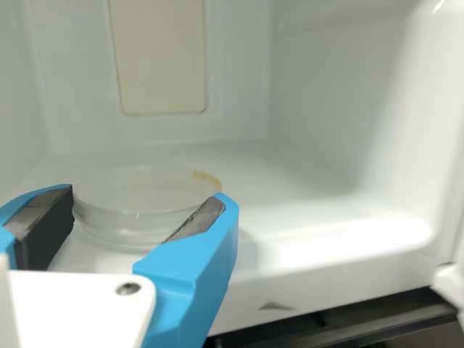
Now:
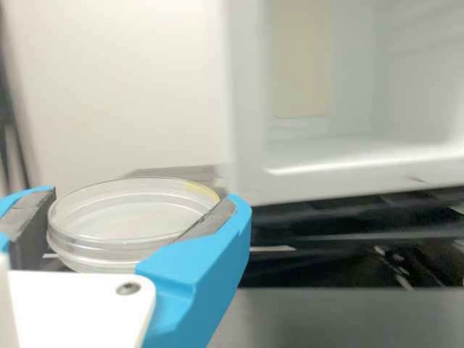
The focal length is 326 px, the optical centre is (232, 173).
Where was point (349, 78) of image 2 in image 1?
[236, 60]
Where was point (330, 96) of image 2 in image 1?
[209, 86]
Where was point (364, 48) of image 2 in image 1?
[259, 12]
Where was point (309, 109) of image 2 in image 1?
[178, 106]
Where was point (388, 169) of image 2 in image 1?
[236, 296]
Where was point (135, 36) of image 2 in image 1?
out of view
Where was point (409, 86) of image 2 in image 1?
[316, 86]
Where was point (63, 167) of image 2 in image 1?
out of view
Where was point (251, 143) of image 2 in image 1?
out of view
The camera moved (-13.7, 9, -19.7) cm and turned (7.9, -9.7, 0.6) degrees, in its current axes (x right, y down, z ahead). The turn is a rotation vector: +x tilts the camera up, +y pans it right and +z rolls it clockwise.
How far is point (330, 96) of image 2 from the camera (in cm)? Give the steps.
In image 1: (209, 86)
Lens distortion: small
Corrected for the turn = (209, 86) rotated by (-7.9, 9.7, -0.6) degrees = (264, 133)
Parallax in x = 264 − 330 = -66 px
Pixels from centre = 264 − 232 = 32 px
Depth = (focal length × move right − pixels from centre × move ahead) / parallax = (326 × (-13.7) − 32 × (-19.7)) / (-66) = (-4466.2 − (-630.4)) / (-66) = -3835.8 / (-66) = 58.1 cm
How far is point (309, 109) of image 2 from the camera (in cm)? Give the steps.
In image 1: (178, 106)
Lens distortion: small
Corrected for the turn = (178, 106) rotated by (-7.9, 9.7, -0.6) degrees = (234, 153)
Parallax in x = 234 − 309 = -75 px
Pixels from centre = 234 − 232 = 2 px
Depth = (focal length × move right − pixels from centre × move ahead) / parallax = (326 × (-13.7) − 2 × (-19.7)) / (-75) = (-4466.2 − (-39.4)) / (-75) = -4426.8 / (-75) = 59.0 cm
